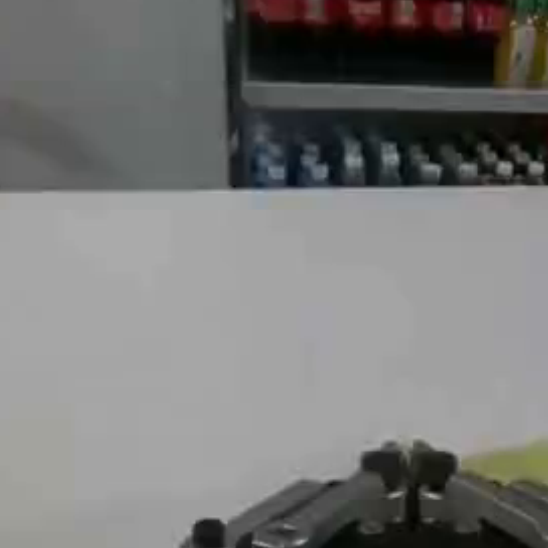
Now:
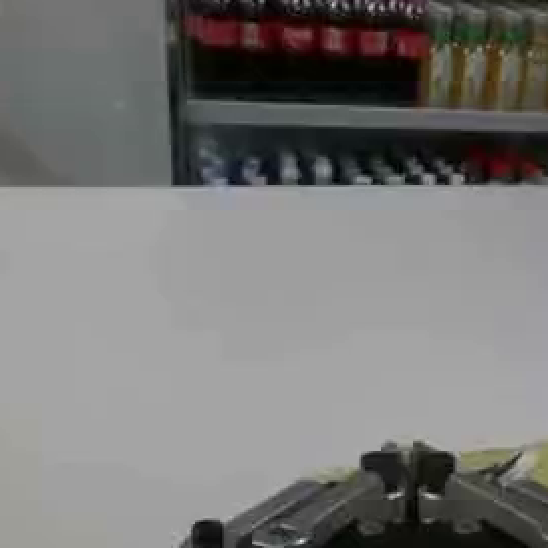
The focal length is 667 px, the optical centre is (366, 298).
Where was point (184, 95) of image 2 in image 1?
[241, 77]
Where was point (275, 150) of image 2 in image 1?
[337, 135]
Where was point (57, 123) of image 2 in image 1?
[106, 108]
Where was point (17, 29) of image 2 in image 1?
[64, 8]
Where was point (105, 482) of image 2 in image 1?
out of view
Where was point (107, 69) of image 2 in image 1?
[158, 50]
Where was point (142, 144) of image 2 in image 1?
[193, 129]
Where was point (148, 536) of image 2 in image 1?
out of view
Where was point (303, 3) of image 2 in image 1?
out of view
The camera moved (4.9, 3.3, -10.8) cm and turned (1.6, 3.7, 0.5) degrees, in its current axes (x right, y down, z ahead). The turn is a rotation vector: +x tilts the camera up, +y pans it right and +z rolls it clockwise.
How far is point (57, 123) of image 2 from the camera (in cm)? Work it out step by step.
Same point in image 1: (106, 108)
Lens distortion: small
Corrected for the turn = (106, 108) rotated by (-1.6, -3.7, -0.5) degrees = (56, 125)
Disparity in y = 125 - 123 = 2 px, too small to triangulate
Depth ~ 170.6 cm
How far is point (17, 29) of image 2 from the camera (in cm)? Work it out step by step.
Same point in image 1: (64, 8)
Lens distortion: small
Corrected for the turn = (64, 8) rotated by (-1.6, -3.7, -0.5) degrees = (12, 24)
Disparity in x = 12 - 17 = -5 px, too small to triangulate
Depth ~ 159.2 cm
